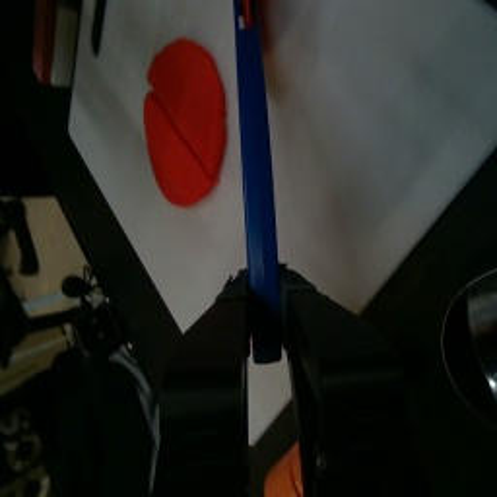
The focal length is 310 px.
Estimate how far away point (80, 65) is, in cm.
37.2
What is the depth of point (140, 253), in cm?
34.2
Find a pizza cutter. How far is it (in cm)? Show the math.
Position in the image: (255, 175)
Endpoints: (243, 182), (272, 181)
Apparent size = sqrt((272 - 243)^2 + (182 - 181)^2) = 29 px
Real size: about 1.2 cm
Depth = focal length * real size / apparent size = 310 * 1.2 / 29 = 12.8 cm
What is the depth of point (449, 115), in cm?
15.3
